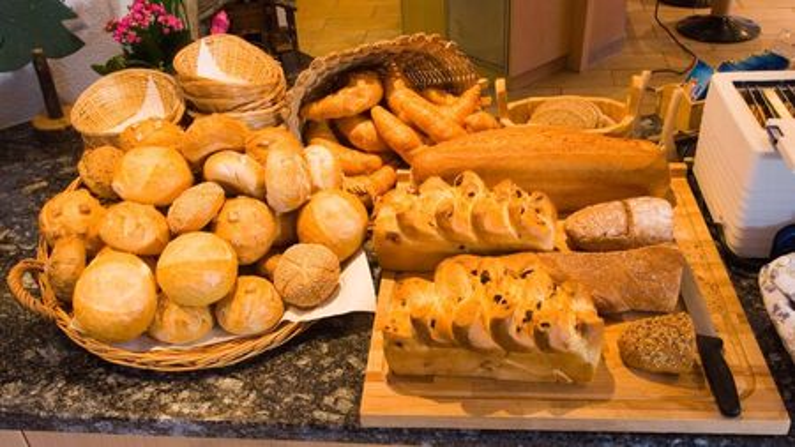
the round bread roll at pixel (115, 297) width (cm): 9
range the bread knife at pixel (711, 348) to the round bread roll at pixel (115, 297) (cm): 62
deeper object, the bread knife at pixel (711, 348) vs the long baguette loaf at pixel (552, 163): long baguette loaf
